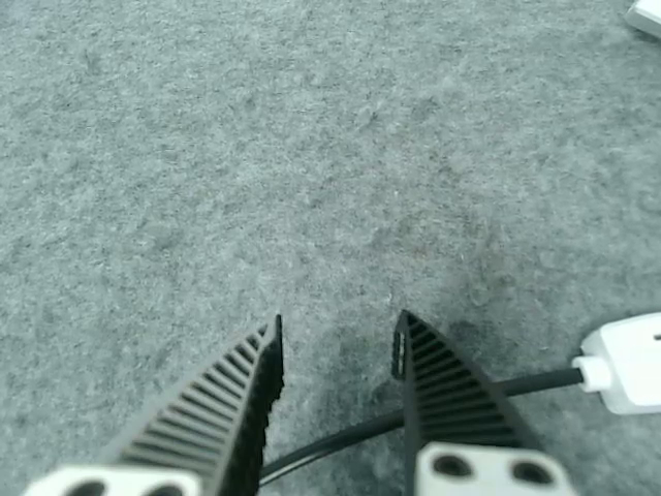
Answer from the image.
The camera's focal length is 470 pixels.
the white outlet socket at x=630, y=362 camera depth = 0.149 meters
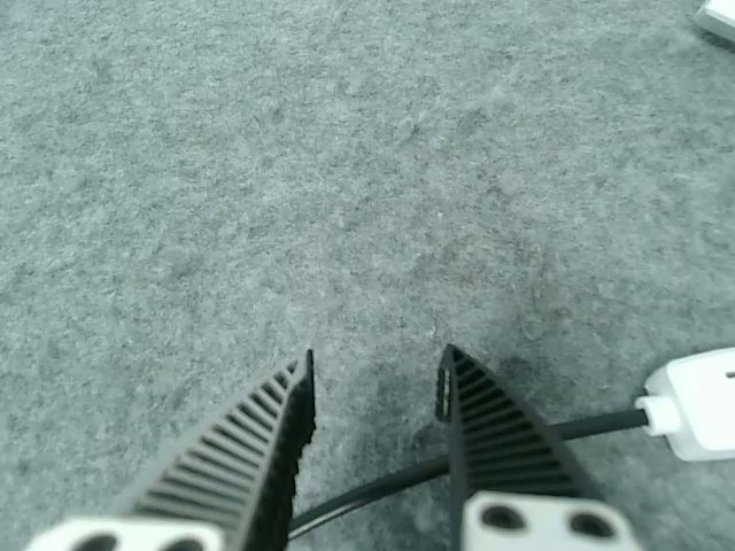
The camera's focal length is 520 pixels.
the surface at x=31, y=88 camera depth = 0.285 meters
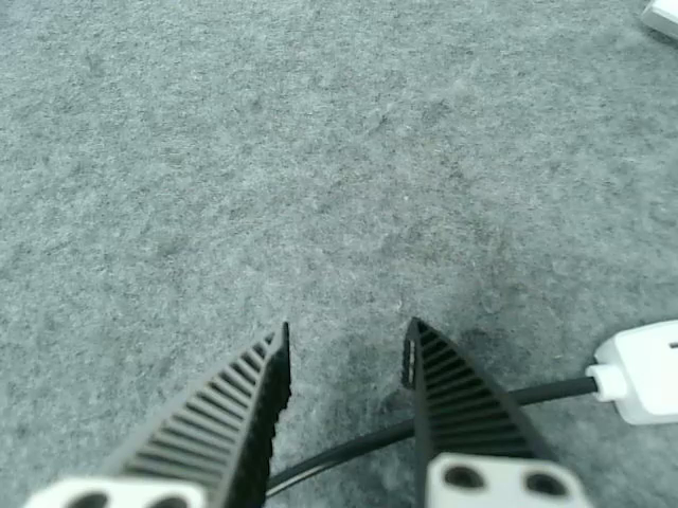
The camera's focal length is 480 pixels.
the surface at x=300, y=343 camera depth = 0.190 meters
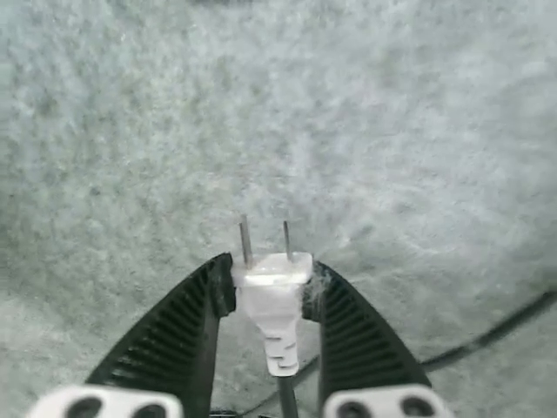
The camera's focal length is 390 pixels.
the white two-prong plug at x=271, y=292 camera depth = 0.119 meters
